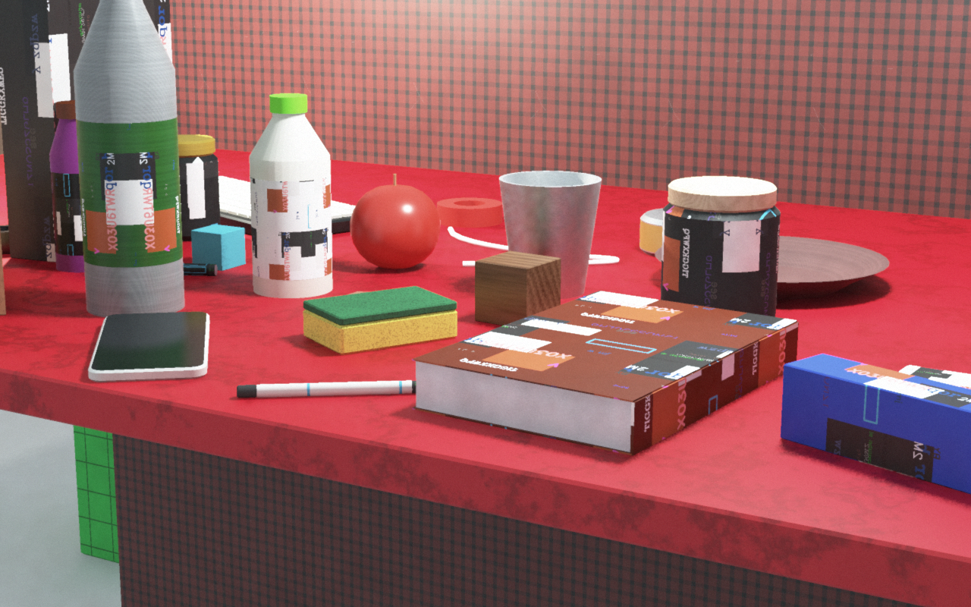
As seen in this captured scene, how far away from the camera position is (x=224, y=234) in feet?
4.581

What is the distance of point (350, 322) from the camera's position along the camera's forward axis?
44.38 inches

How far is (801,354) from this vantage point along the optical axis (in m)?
1.137

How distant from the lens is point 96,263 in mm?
1230

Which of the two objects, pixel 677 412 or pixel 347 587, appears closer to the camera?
pixel 677 412

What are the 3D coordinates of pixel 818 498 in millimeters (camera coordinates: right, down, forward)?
(177, 104, 854)

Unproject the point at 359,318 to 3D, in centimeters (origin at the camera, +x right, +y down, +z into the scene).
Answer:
(-8.8, 1.0, 113.1)

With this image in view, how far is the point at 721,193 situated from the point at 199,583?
4.529 ft

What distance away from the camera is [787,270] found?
139.2 centimetres

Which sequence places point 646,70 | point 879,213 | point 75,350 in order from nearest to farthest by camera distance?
point 75,350, point 879,213, point 646,70

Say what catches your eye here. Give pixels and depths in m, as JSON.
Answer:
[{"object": "sponge", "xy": [379, 319], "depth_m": 1.140}, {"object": "cup", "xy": [553, 219], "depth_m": 1.275}]

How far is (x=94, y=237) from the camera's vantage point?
122.5 cm

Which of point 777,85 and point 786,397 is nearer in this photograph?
point 786,397

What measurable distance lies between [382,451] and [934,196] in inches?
36.24

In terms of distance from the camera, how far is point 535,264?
3.954 ft

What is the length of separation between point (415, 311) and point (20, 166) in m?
0.470

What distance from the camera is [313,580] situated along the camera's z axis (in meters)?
2.209

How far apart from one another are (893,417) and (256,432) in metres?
0.380
